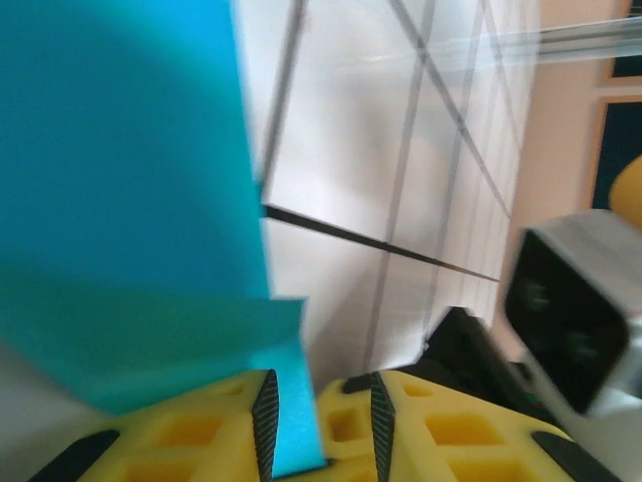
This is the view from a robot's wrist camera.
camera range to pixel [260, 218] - 11 centimetres
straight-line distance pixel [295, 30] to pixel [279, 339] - 9 centimetres
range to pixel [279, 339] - 12 centimetres
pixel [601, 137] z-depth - 64 centimetres
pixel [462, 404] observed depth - 7 centimetres
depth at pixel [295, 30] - 11 centimetres
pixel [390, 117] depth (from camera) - 18 centimetres
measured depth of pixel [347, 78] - 14 centimetres
